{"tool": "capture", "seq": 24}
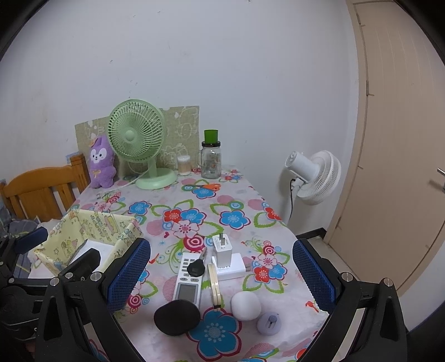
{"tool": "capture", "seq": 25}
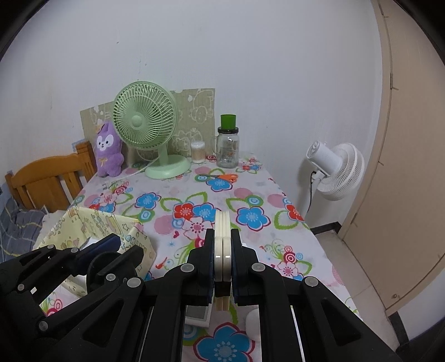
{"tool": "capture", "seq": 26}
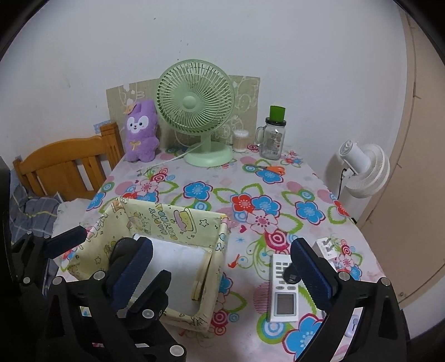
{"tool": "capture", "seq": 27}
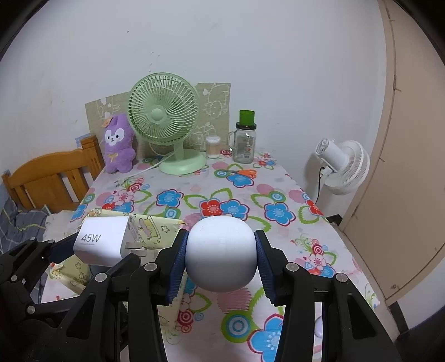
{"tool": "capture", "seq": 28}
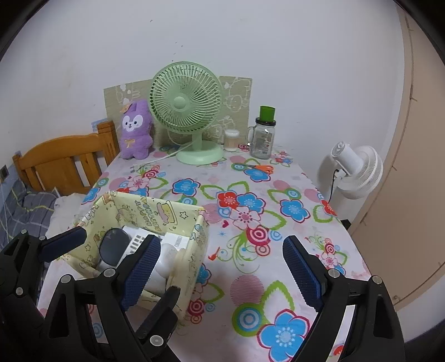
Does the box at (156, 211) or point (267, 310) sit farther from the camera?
the box at (156, 211)
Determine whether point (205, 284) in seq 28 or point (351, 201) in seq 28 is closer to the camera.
point (205, 284) in seq 28
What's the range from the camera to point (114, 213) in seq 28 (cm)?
28.5cm
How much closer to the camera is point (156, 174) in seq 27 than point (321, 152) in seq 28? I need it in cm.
21.1cm
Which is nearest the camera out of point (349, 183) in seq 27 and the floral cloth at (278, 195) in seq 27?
the floral cloth at (278, 195) in seq 27
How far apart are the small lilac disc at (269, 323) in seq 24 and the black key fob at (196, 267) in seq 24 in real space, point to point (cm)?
15.5cm
